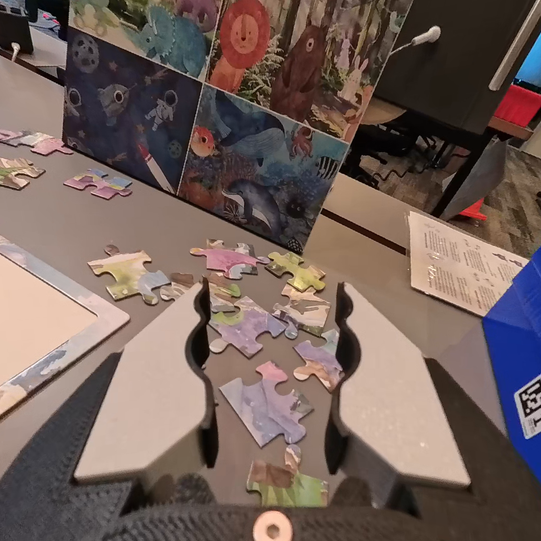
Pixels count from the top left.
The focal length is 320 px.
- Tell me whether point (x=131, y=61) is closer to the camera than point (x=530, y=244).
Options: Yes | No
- Yes
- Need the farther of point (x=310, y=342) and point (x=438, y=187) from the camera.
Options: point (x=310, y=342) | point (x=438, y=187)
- point (x=438, y=187)
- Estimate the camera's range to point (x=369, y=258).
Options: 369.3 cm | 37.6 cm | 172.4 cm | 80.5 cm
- 37.6 cm
